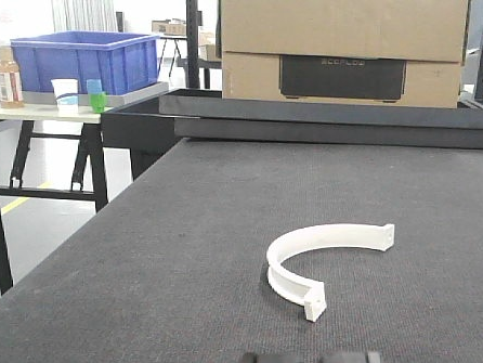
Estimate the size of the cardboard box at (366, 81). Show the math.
True span ~ 46.6 cm
Opposite edges: (223, 75), (459, 85)
Span in pixels = sqrt((459 - 223)**2 + (85 - 75)**2) = 236 px
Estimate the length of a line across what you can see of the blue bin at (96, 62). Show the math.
True span ~ 46.2 cm
Opposite edges: (17, 60), (157, 65)
Span in pixels = sqrt((157 - 17)**2 + (65 - 60)**2) = 140 px
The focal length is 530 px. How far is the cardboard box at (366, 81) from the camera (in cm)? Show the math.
Distance = focal length * true span / span in pixels = 530 * 46.6 / 236 = 104.7 cm
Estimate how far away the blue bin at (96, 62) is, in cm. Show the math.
Distance = focal length * true span / span in pixels = 530 * 46.2 / 140 = 174.9 cm
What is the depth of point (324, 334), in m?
0.42
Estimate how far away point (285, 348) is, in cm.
40.0
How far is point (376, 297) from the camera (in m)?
0.48
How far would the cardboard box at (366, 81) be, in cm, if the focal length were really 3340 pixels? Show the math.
Distance = focal length * true span / span in pixels = 3340 * 46.6 / 236 = 659.5 cm
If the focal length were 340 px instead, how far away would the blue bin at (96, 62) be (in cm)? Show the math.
Distance = focal length * true span / span in pixels = 340 * 46.2 / 140 = 112.2 cm
